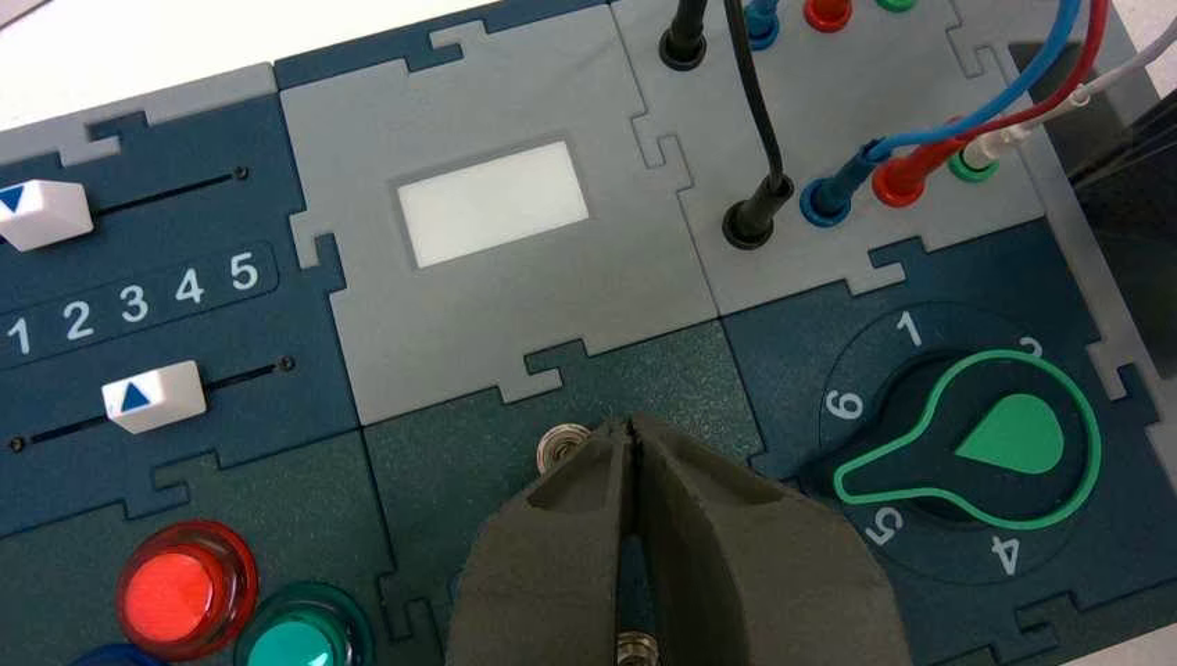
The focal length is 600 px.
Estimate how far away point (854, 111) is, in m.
0.172
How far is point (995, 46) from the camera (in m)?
0.176
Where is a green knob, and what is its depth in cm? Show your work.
Position in the image: (1000, 444)
Edges: (961, 508), (986, 351)
Apparent span = √((986 − 961)² + (508 − 351)²) = 159 px
Physical span ≈ 3.7 cm
Distance = focal length × physical span / apparent span = 600 × 3.7 / 159 = 14.0 cm
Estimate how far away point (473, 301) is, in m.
0.161
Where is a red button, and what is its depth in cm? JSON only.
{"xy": [181, 590], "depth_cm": 14.0}
